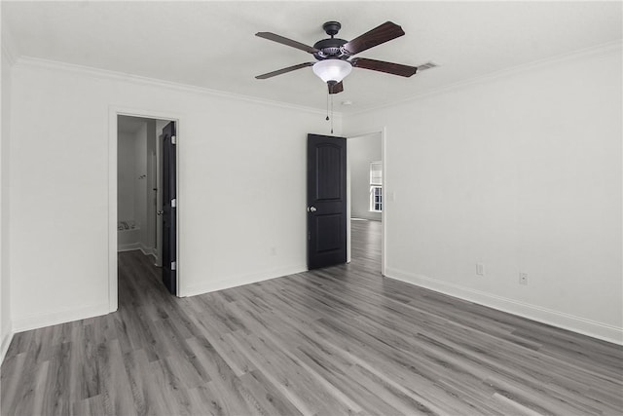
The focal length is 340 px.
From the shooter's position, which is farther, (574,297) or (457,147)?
(457,147)

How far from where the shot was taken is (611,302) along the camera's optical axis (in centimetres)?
291

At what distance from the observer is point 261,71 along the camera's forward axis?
3490 millimetres

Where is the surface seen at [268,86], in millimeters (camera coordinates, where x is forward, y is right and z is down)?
(4035, -516, -1450)

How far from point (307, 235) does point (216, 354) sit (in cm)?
270

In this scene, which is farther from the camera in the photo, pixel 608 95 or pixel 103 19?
pixel 608 95

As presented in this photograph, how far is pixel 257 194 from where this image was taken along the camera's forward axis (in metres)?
4.69

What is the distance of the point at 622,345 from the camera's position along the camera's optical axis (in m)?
2.83

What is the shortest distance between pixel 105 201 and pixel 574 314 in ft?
15.4

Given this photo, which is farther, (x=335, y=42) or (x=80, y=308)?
(x=80, y=308)

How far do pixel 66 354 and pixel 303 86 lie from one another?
3.46 m

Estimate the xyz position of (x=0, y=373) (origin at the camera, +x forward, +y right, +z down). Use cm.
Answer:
(240, -221, 117)

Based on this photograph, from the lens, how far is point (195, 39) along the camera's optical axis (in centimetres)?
270

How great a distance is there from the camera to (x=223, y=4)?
218 centimetres

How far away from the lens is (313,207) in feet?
17.0

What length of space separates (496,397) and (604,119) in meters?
2.50

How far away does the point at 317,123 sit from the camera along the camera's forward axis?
210 inches

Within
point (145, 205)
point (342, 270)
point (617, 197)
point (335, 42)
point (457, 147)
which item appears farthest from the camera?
point (145, 205)

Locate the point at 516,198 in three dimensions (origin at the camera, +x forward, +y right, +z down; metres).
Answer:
(3.49, 2.11, -0.10)

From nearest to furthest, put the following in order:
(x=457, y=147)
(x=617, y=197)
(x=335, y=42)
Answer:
(x=335, y=42), (x=617, y=197), (x=457, y=147)

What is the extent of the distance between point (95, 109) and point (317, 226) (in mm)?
3193

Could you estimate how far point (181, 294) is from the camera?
4.05 metres

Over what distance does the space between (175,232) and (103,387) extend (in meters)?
2.05
